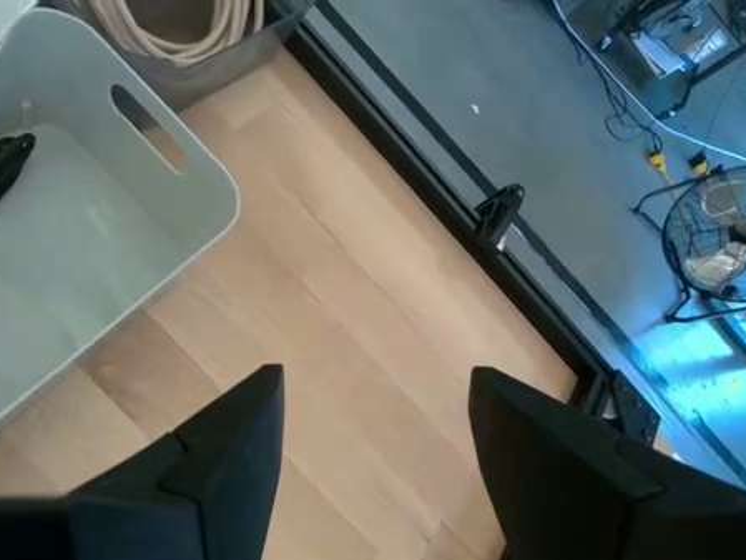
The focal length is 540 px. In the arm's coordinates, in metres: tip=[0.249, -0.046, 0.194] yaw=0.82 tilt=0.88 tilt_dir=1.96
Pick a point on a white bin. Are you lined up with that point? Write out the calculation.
White bin: at (107, 218)
Where the gripper would land, going straight down: (167, 478)
Gap right in the image: about -0.055 m
Gap up in the image: about 0.142 m
Image right, in the arm's axes = (cos(yaw), sin(yaw)) = (cos(0.82), sin(0.82)) = (0.682, 0.731)
Image up, in the arm's axes = (-sin(yaw), cos(yaw)) = (-0.731, 0.682)
Move = gap right * image right + gap up * image up = -0.055 * (0.682, 0.731) + 0.142 * (-0.731, 0.682) = (-0.141, 0.057) m
Target = tip + move = (0.249, -0.046) + (-0.141, 0.057) = (0.108, 0.011) m
Length of the move = sqrt((-0.141)^2 + 0.057^2) = 0.152 m
Lined up (within 0.02 m)? 0.152 >= 0.02, so no
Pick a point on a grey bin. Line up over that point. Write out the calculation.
Grey bin: at (185, 83)
Where the gripper would land, going straight down: (167, 478)
Gap right in the image: about -0.025 m (as if seen from straight overhead; perspective puts the point's pixel right of the landing spot)
Gap up in the image: about 0.248 m
Image right, in the arm's axes = (cos(yaw), sin(yaw)) = (cos(0.82), sin(0.82)) = (0.682, 0.731)
Image up, in the arm's axes = (-sin(yaw), cos(yaw)) = (-0.731, 0.682)
Move = gap right * image right + gap up * image up = -0.025 * (0.682, 0.731) + 0.248 * (-0.731, 0.682) = (-0.198, 0.151) m
Target = tip + move = (0.249, -0.046) + (-0.198, 0.151) = (0.051, 0.105) m
Length of the move = sqrt((-0.198)^2 + 0.151^2) = 0.249 m
Lined up before moving (within 0.02 m)? 0.249 >= 0.02, so no
